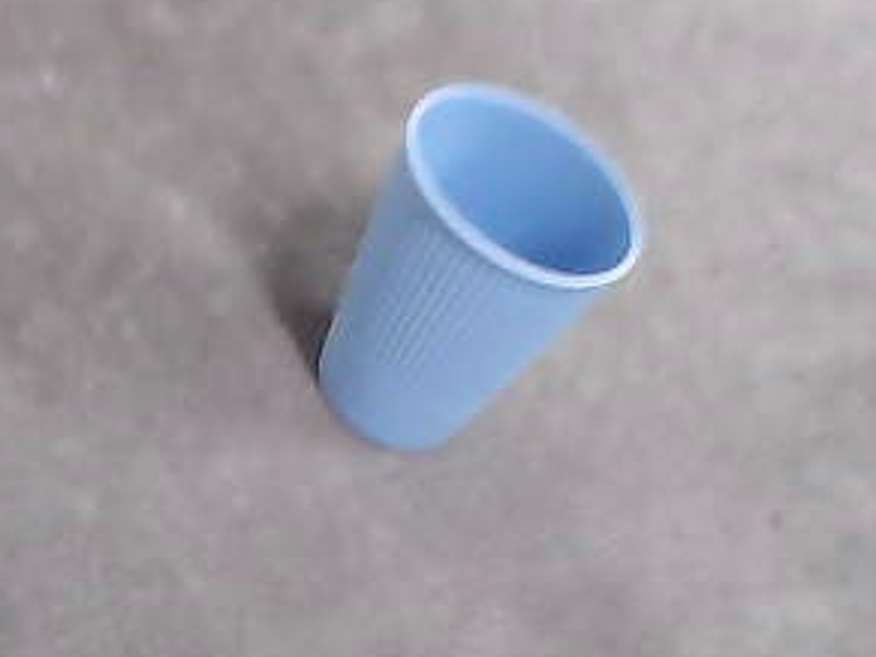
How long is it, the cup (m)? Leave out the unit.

0.120

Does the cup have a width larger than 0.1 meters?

no

